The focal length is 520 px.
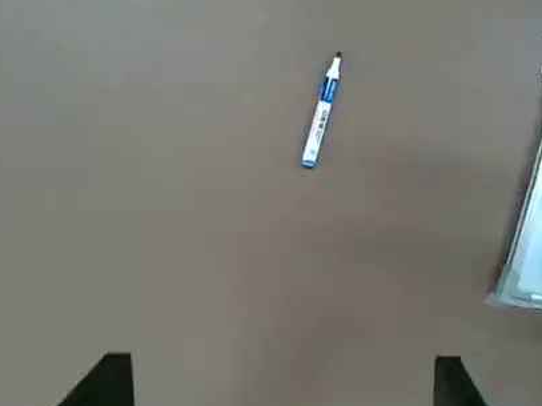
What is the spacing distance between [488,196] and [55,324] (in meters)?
0.56

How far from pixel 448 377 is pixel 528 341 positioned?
2.031 feet

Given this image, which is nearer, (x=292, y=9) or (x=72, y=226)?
(x=292, y=9)

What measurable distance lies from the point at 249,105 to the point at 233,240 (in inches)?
6.41

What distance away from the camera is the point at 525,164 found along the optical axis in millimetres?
600

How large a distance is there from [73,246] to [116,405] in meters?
0.55

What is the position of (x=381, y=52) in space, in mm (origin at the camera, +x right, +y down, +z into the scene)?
(126, -172, 579)

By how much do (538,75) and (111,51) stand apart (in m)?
0.49

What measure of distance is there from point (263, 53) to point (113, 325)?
0.38 m

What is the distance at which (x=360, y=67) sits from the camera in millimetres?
584

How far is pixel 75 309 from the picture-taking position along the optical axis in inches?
26.11

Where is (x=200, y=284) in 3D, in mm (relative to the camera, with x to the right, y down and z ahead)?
(-86, 100, 650)

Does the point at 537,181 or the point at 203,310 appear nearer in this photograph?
the point at 537,181

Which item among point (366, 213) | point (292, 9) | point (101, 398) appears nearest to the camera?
point (101, 398)

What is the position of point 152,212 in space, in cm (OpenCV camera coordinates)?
(-14.0, 1.1, 63.1)

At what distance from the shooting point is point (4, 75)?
60.3 centimetres

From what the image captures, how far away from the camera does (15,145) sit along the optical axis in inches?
24.42

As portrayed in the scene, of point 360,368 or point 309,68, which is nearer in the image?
point 309,68

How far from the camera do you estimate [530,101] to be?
1.914 feet

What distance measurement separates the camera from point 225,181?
620 millimetres

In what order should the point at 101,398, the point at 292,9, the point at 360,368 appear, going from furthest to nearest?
the point at 360,368 > the point at 292,9 > the point at 101,398

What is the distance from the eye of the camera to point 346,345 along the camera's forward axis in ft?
2.17

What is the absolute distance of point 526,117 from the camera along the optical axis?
587mm
